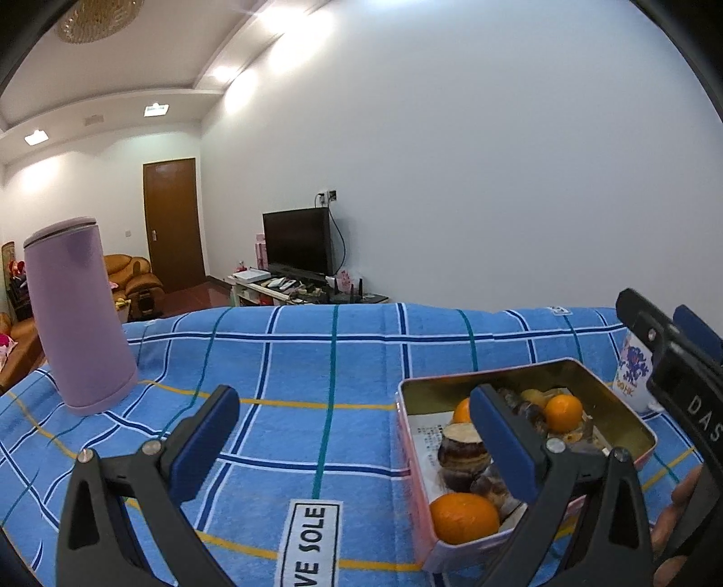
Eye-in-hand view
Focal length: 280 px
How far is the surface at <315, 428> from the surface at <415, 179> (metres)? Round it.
Around 1.4m.
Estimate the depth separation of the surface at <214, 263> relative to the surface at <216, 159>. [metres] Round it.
That's about 0.7m.
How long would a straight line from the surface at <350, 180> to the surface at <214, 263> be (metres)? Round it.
Close to 2.9m.
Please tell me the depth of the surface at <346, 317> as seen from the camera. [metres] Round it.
It's 0.3m away.
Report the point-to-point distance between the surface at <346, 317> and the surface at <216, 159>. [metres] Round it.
roughly 3.8m
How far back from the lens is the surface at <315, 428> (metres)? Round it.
It's roughly 0.2m from the lens.
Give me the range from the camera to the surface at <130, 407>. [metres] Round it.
Depth: 0.2m.
